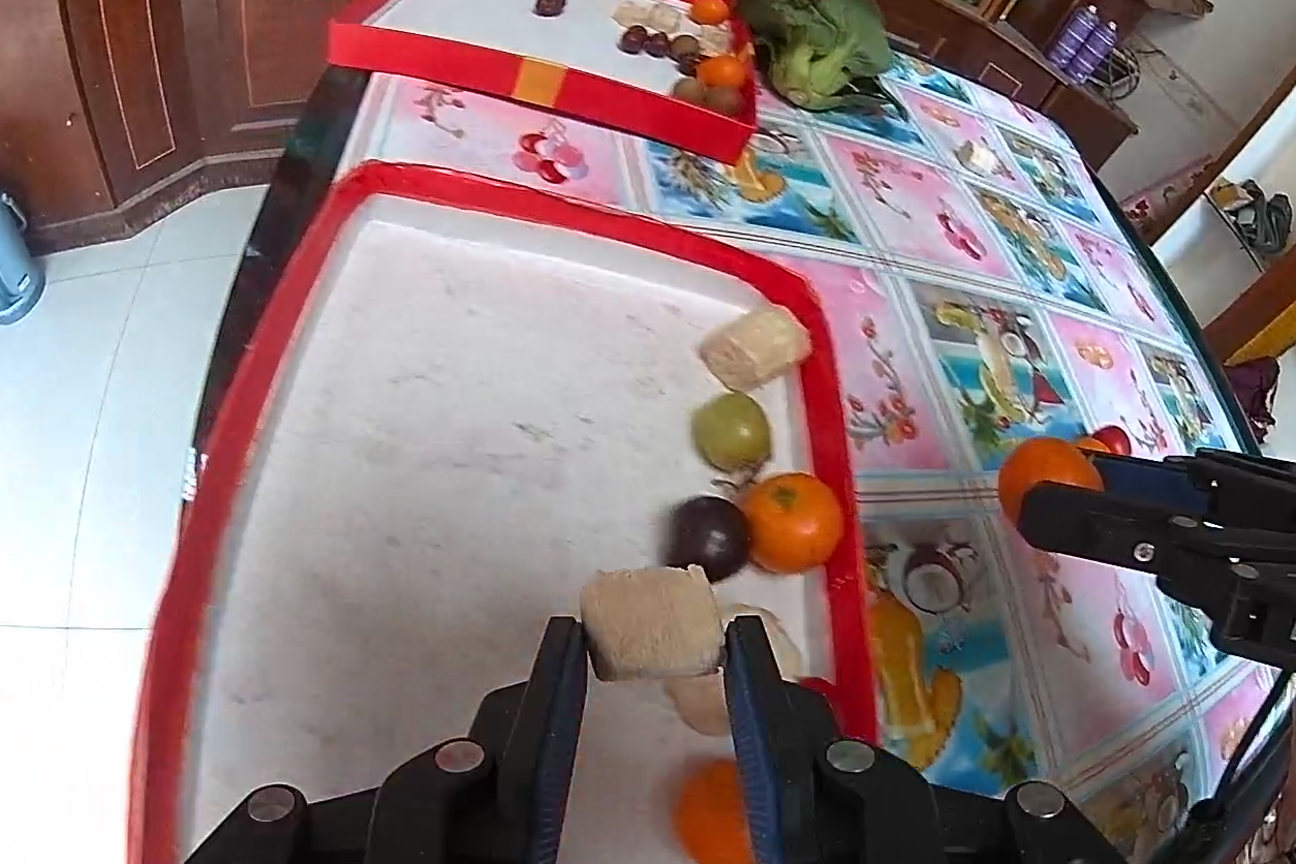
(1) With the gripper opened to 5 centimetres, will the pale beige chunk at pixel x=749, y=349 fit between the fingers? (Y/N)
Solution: Y
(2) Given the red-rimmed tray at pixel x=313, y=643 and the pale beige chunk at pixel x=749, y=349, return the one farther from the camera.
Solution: the pale beige chunk
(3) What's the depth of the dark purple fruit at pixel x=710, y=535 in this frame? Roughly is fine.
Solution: 20 centimetres
